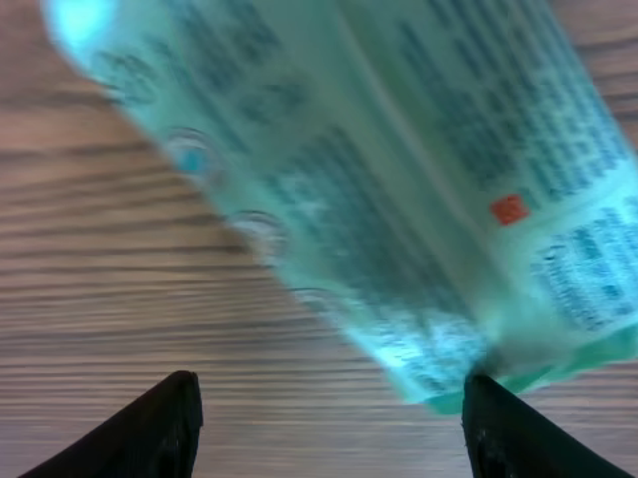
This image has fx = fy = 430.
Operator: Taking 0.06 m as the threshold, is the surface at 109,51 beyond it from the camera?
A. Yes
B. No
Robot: A. Yes
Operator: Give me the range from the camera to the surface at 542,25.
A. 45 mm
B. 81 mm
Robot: B. 81 mm
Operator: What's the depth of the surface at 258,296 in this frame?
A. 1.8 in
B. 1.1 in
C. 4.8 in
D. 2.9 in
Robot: C. 4.8 in
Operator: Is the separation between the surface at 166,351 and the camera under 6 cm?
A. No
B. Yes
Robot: A. No
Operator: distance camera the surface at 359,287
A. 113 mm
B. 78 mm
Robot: A. 113 mm
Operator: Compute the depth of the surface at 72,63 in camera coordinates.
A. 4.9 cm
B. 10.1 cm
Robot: B. 10.1 cm
